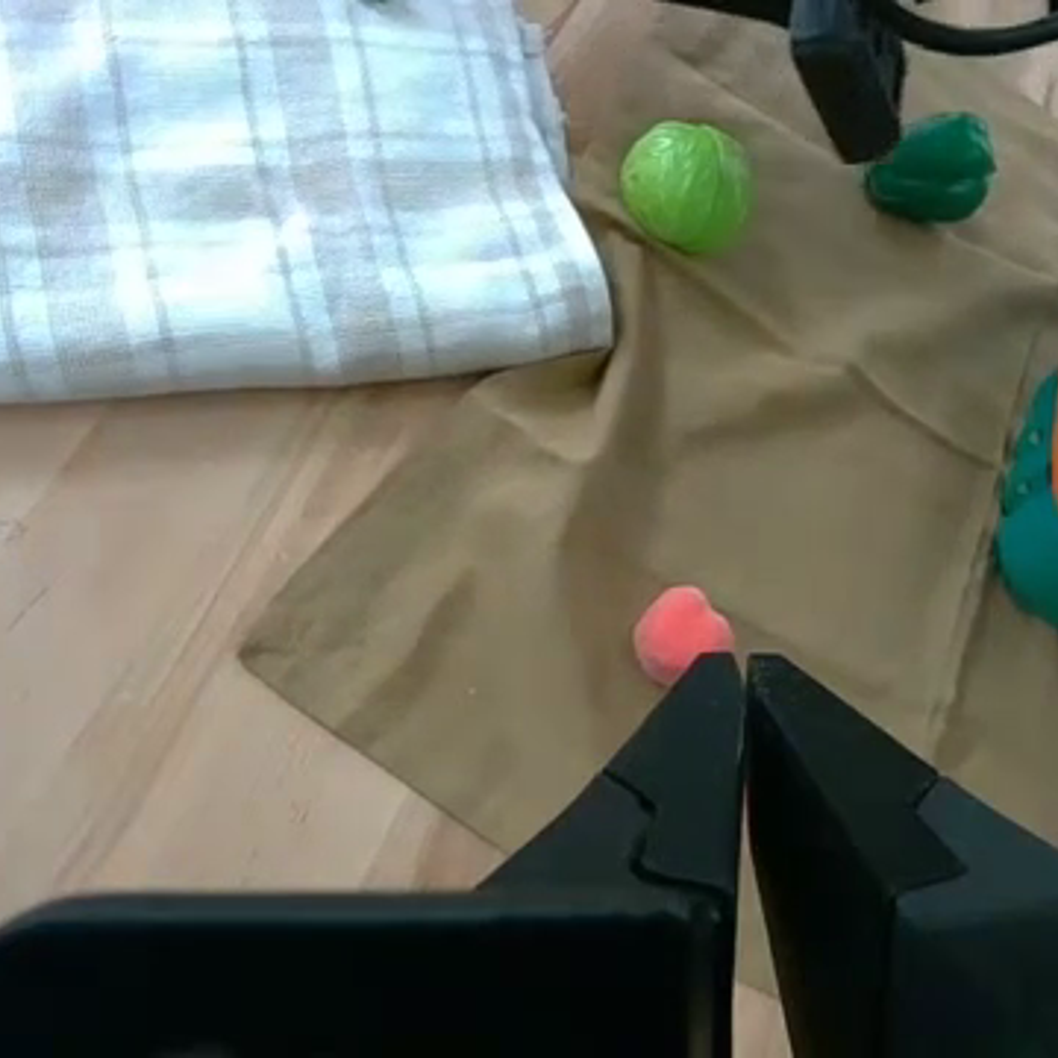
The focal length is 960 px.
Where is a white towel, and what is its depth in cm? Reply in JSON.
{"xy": [80, 195], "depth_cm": 28.6}
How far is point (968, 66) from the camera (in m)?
0.498
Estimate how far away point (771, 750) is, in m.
0.086
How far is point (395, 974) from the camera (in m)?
0.035
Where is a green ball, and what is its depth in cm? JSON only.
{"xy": [686, 186], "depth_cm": 35.7}
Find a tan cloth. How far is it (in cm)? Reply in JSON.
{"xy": [759, 456], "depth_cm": 37.2}
